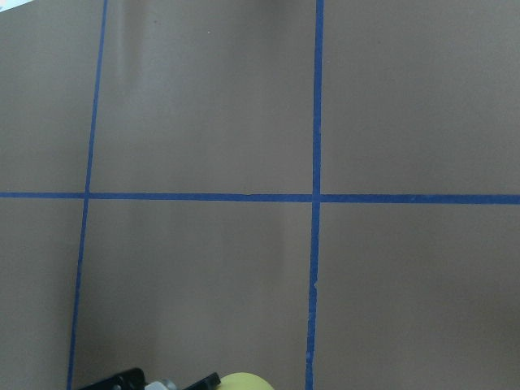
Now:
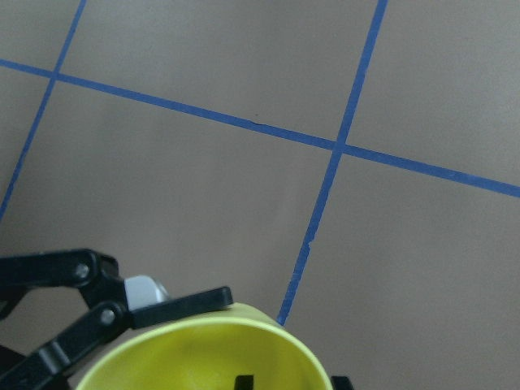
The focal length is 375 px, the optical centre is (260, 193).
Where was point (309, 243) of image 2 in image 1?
[315, 284]
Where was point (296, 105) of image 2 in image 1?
[274, 171]
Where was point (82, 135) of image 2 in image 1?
[119, 238]
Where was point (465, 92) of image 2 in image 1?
[405, 125]
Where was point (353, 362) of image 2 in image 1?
[377, 378]
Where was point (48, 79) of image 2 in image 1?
[82, 199]
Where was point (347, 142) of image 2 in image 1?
[321, 192]
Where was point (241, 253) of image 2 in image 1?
[263, 305]
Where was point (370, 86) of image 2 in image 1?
[327, 140]
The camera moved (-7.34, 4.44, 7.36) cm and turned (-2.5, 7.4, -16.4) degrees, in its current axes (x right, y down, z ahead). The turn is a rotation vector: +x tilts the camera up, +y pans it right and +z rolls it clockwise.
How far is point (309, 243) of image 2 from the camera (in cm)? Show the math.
In image 1: (315, 284)
Lens distortion: small
With the camera's turn undone = (315, 284) rotated by (2.5, -7.4, 16.4) degrees = (241, 271)
Parallax in x = 241 - 309 = -68 px
Pixels from centre = 241 - 260 = -19 px
Depth = (focal length · move right - pixels from centre · move ahead) / parallax = (375 · (-7.34) - (-19) · 7.36) / (-68) = (-2752.5 - (-139.84)) / (-68) = -2612.66 / (-68) = 38.4 cm
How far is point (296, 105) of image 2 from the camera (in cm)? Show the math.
In image 1: (274, 171)
Lens distortion: small
With the camera's turn undone = (274, 171) rotated by (2.5, -7.4, 16.4) degrees = (234, 153)
Parallax in x = 234 - 296 = -62 px
Pixels from centre = 234 - 260 = -26 px
Depth = (focal length · move right - pixels from centre · move ahead) / parallax = (375 · (-7.34) - (-26) · 7.36) / (-62) = (-2752.5 - (-191.36)) / (-62) = -2561.14 / (-62) = 41.3 cm
